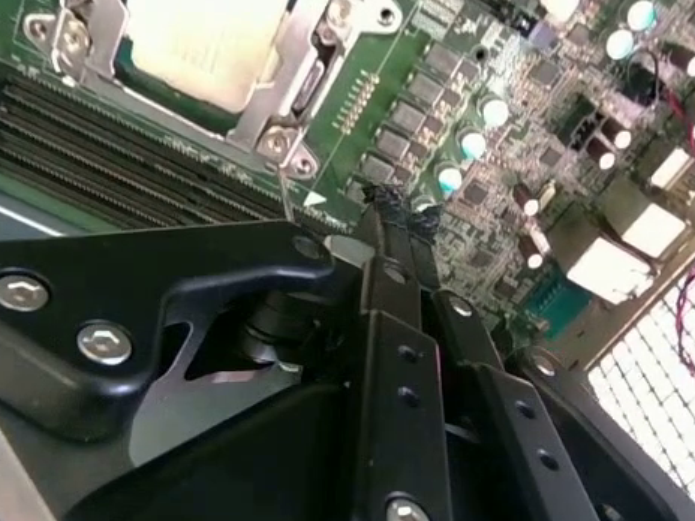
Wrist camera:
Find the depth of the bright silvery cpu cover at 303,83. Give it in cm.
18.8 centimeters
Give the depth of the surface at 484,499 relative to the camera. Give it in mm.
80 millimeters
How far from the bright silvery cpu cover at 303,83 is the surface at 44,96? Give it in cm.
8.6 centimeters
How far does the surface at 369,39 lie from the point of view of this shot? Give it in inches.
7.4 inches
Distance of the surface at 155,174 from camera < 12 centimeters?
No
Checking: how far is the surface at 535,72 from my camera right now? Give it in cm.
19.0 centimeters
